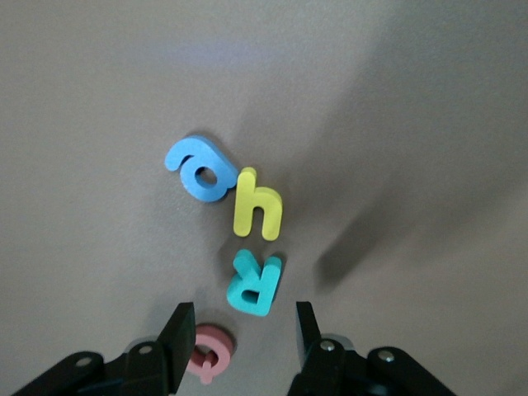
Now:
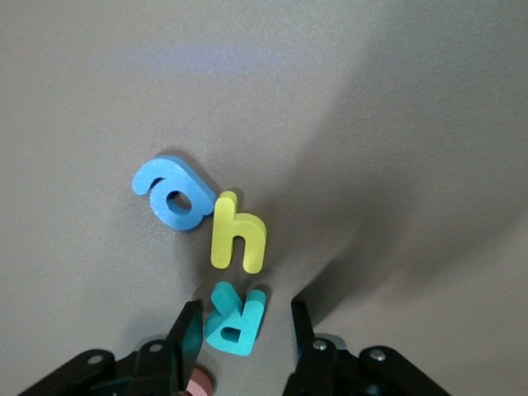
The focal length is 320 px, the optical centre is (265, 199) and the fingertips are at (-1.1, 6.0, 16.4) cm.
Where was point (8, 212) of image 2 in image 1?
[55, 189]
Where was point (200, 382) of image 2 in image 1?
[223, 341]
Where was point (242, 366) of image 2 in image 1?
[260, 327]
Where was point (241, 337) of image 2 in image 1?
[259, 299]
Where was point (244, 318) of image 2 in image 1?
[262, 282]
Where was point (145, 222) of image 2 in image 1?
[175, 196]
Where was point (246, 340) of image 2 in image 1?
[264, 302]
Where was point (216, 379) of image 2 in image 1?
[236, 339]
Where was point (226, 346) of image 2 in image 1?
[246, 308]
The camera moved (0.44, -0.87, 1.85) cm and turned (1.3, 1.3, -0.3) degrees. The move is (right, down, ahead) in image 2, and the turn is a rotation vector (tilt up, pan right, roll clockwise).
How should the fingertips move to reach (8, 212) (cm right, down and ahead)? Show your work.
In image 1: (55, 189)
Lens distortion: small
Corrected for the turn = (55, 189) rotated by (-1.3, -1.3, 0.3) degrees = (45, 195)
Parallax in x = 45 − 8 = 37 px
Pixels from centre = 45 − 265 = -220 px
Depth = (focal length × move right − pixels from centre × move ahead) / parallax = (320 × 0.44 − (-220) × 1.85) / 37 = (140.8 − (-407)) / 37 = 547.8 / 37 = 14.8 cm
Right of the camera = (x − centre x) × depth / focal length = (8 − 265) × 14.8 / 320 = -11.9 cm
Down from the camera = (y − centre y) × depth / focal length = (212 − 199) × 14.8 / 320 = 0.6 cm
Offset = (right, down, depth) − fingertips = (-11.9, 0.6, 14.8) − (-1.1, 6.0, 16.4) = (-10.8, -5.4, -1.6) cm
Between the fingers? no
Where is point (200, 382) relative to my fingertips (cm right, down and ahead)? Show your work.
In image 1: (223, 341)
Lens distortion: small
Corrected for the turn = (223, 341) rotated by (-1.3, -1.3, 0.3) degrees = (214, 350)
Parallax in y = 350 − 382 = -32 px
Pixels from centre = 350 − 199 = 151 px
Depth = (focal length × move down − pixels from centre × move ahead) / parallax = (320 × (-0.87) − 151 × 1.85) / (-32) = (-278.4 − 279.35) / (-32) = -557.75 / (-32) = 17.4 cm
Right of the camera ≈ -3.6 cm
Down from the camera ≈ 10.1 cm
Offset = (right, down, depth) − fingertips = (-3.6, 10.1, 17.4) − (-1.1, 6.0, 16.4) = (-2.5, 4.1, 1.0) cm
Between the fingers? no
